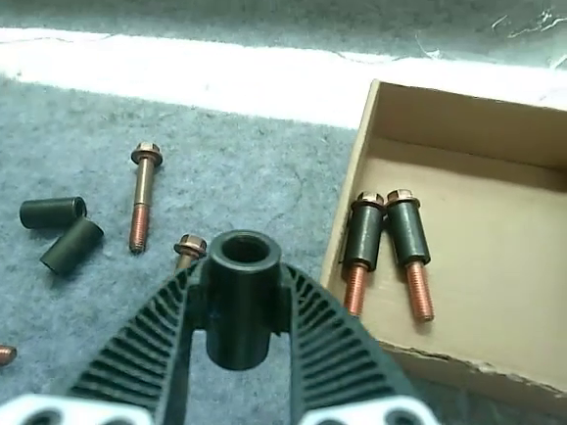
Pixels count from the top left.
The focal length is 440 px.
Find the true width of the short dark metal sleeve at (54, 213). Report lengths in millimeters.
17 mm.
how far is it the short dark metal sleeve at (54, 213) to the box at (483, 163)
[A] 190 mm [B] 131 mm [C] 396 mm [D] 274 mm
D
